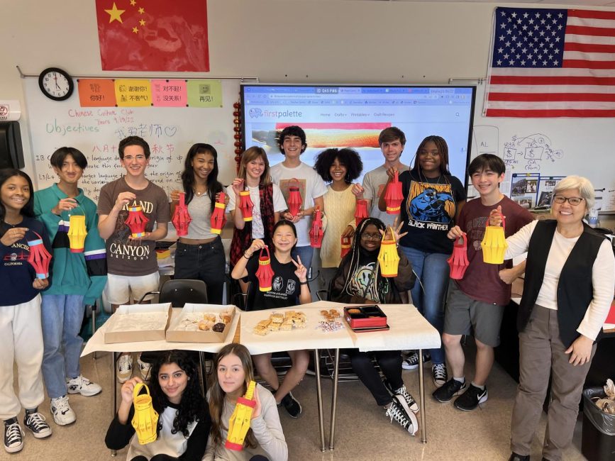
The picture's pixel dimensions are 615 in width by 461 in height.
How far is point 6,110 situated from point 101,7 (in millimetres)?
1285

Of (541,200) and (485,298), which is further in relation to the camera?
(541,200)

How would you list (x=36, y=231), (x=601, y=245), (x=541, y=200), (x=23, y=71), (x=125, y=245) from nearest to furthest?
1. (x=601, y=245)
2. (x=36, y=231)
3. (x=125, y=245)
4. (x=23, y=71)
5. (x=541, y=200)

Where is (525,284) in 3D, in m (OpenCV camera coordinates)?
(1.21, 0.30, 2.33)

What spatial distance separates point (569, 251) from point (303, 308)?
60.6 inches

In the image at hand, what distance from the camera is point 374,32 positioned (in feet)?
13.6

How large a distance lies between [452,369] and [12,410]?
2959mm

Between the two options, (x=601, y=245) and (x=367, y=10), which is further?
(x=367, y=10)

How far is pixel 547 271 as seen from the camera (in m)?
2.24

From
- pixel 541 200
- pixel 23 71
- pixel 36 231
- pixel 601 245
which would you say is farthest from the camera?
pixel 541 200

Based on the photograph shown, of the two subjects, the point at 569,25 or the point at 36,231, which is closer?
the point at 36,231

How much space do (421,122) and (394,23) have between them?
1.00 m

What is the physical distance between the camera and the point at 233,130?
4.17 metres

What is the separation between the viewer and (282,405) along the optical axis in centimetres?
296

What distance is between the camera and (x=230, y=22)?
13.0ft

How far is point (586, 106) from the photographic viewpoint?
15.0 ft

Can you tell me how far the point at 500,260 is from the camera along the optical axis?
7.78 feet

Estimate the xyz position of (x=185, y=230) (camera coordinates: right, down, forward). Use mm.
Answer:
(-866, -2, 2991)

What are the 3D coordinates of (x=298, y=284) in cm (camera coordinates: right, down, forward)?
(-6, 38, 293)

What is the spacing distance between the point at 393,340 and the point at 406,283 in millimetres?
713

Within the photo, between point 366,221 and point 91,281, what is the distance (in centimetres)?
198

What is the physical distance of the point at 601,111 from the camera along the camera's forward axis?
4.60m

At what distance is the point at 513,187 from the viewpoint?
463cm
